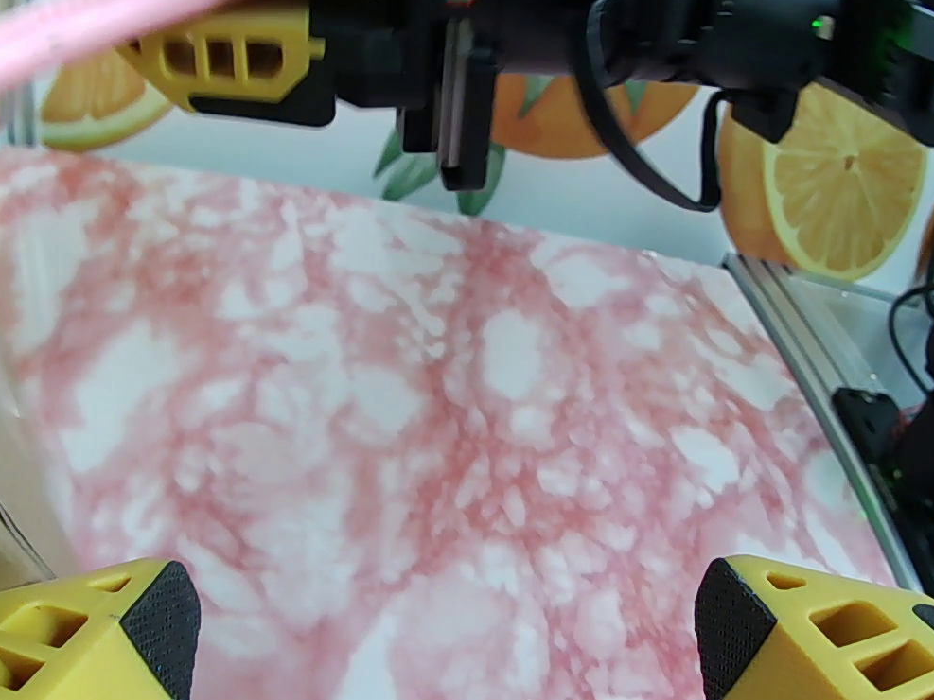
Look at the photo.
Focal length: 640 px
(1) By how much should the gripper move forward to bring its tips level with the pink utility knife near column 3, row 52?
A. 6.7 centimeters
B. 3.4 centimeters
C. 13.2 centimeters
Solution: B.
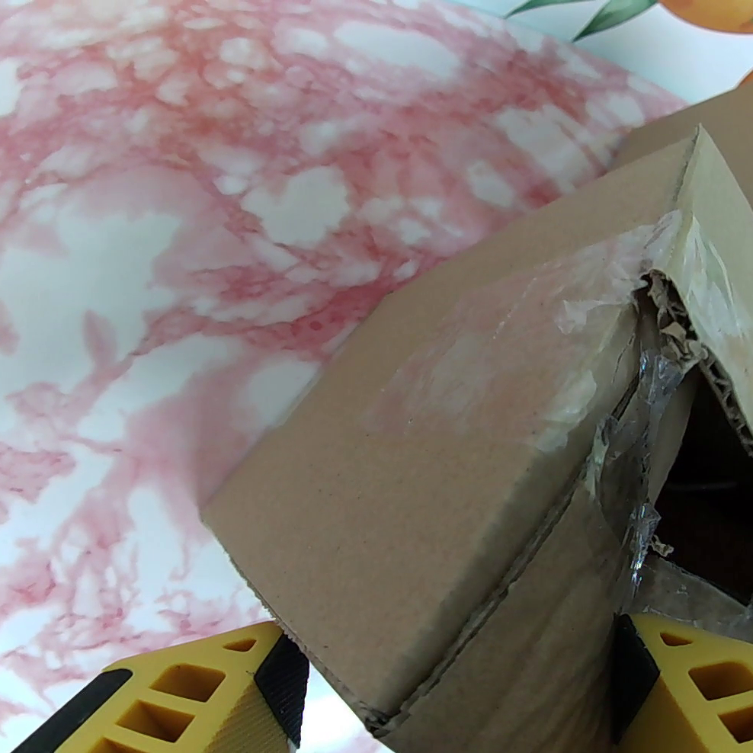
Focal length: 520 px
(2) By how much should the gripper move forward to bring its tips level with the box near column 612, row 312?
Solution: 1.1 centimeters.
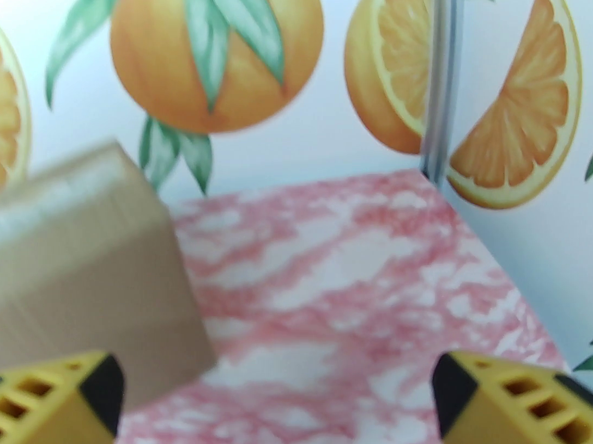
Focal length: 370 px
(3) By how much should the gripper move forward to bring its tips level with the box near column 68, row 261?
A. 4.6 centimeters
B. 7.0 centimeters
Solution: B.
